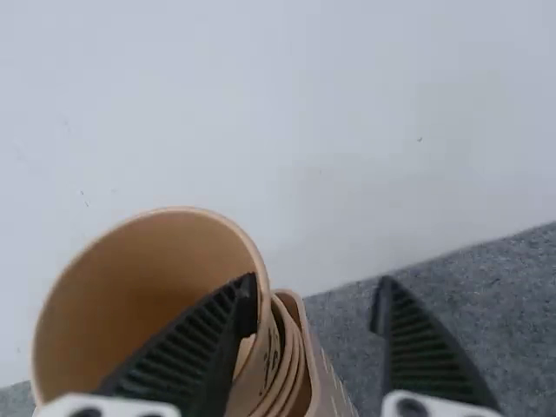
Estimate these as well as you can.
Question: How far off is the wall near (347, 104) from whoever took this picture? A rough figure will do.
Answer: Somewhere near 12 inches.

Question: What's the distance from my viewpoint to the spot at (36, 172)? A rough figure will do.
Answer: Around 12 inches.

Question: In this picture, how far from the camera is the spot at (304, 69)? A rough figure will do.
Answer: Roughly 11 inches.

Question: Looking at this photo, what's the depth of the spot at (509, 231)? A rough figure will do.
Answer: I'd say 14 inches.

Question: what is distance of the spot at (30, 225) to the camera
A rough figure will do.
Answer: It's roughly 14 inches from the lens.

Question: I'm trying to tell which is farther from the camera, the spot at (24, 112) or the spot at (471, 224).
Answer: The spot at (471, 224) is the farther one.

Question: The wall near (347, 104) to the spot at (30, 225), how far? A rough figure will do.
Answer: It comes to 12 inches.

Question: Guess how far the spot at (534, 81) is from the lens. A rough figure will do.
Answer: It's roughly 12 inches from the lens.

